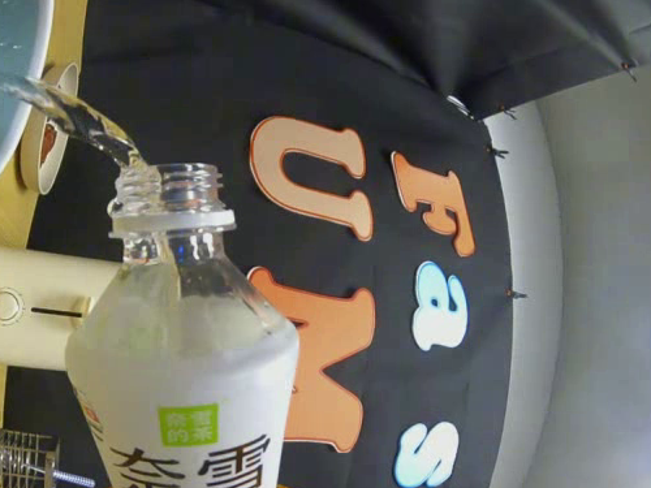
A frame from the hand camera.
closest to cam between the spot at pixel x=477, y=142 and the cream box-shaped appliance at x=27, y=306?
The cream box-shaped appliance at x=27, y=306
Could you estimate how far the spot at pixel x=369, y=72 is from the camera (centimetres)?
About 120.0 cm
camera to the spot at pixel x=259, y=366 distance pls
(Unit: centimetres)
About 8.2 cm
Compute the depth of the spot at pixel x=399, y=476 in camera coordinates. (Unit: centimetres)
About 84.2 cm
Say whether the spot at pixel x=386, y=409 is located less than 60 cm from the camera that shot this.
No
Guess how far the spot at pixel x=469, y=443 is from the lens. (Unit: centimetres)
About 105.4 cm
Is the spot at pixel x=137, y=85 at less than 120 cm from the camera?
Yes
